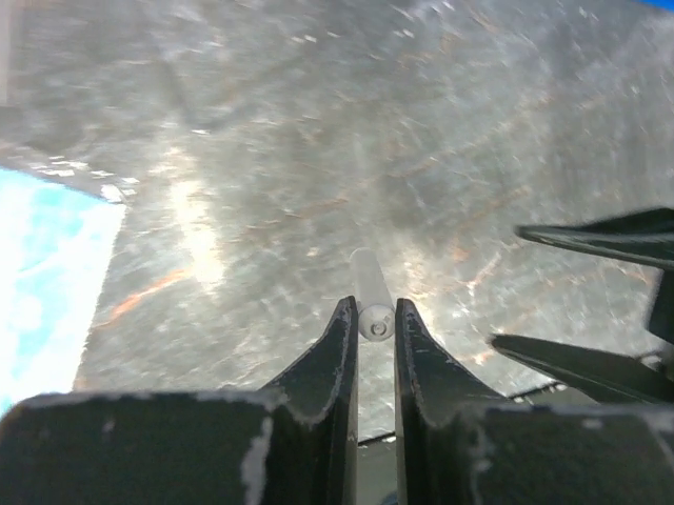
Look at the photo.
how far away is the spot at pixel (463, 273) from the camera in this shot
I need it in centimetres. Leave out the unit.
33.1
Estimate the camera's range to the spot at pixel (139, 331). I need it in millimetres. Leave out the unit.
306
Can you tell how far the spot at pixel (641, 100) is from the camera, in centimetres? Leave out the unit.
31.5
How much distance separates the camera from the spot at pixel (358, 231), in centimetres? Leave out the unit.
31.0
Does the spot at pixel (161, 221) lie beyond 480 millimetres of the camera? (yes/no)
No
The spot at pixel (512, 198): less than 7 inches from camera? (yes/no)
No
